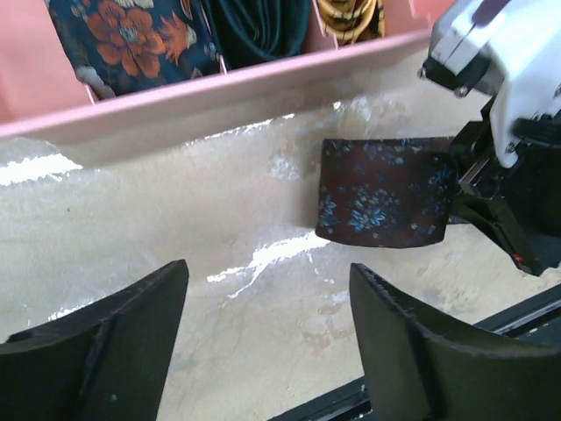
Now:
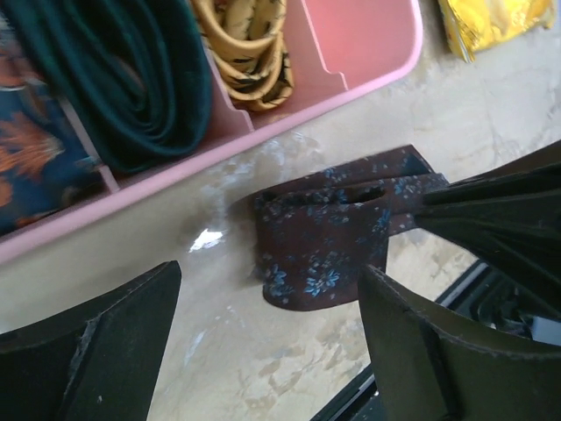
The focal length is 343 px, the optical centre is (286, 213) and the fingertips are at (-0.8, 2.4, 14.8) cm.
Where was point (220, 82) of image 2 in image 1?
[317, 13]
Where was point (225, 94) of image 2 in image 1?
[320, 24]
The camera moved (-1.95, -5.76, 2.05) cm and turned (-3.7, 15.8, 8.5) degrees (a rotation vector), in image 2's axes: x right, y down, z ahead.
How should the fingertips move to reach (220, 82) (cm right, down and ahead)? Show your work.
Same point in image 1: (317, 13)
Lens distortion: small
With the camera's turn undone = (317, 13) rotated by (3.7, -15.8, -8.5) degrees = (187, -19)
Shift in y = -19 - 82 = -101 px
Pixels from centre = -19 - 213 = -232 px
Depth = (focal length × move down - pixels from centre × move ahead) / shift = (343 × (-5.76) - (-232) × 2.05) / (-101) = (-1975.68 - (-475.6)) / (-101) = -1500.08 / (-101) = 14.9 cm
Right of the camera = (x - centre x) × depth / focal length = (220 - 286) × 14.9 / 343 = -2.9 cm
Down from the camera = (y - centre y) × depth / focal length = (82 - 213) × 14.9 / 343 = -5.7 cm
Offset = (right, down, depth) - fingertips = (-2.9, -5.7, 14.9) - (-0.8, 2.4, 14.8) = (-2.1, -8.1, 0.1) cm
Between the fingers? no
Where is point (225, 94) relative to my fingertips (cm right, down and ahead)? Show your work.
Same point in image 1: (320, 24)
Lens distortion: small
With the camera's turn undone = (320, 24) rotated by (3.7, -15.8, -8.5) degrees = (192, -7)
Shift in y = -7 - 94 = -101 px
Pixels from centre = -7 - 213 = -220 px
Depth = (focal length × move down - pixels from centre × move ahead) / shift = (343 × (-5.76) - (-220) × 2.05) / (-101) = (-1975.68 - (-451)) / (-101) = -1524.68 / (-101) = 15.1 cm
Right of the camera = (x - centre x) × depth / focal length = (225 - 286) × 15.1 / 343 = -2.7 cm
Down from the camera = (y - centre y) × depth / focal length = (94 - 213) × 15.1 / 343 = -5.2 cm
Offset = (right, down, depth) - fingertips = (-2.7, -5.2, 15.1) - (-0.8, 2.4, 14.8) = (-1.9, -7.6, 0.3) cm
Between the fingers? no
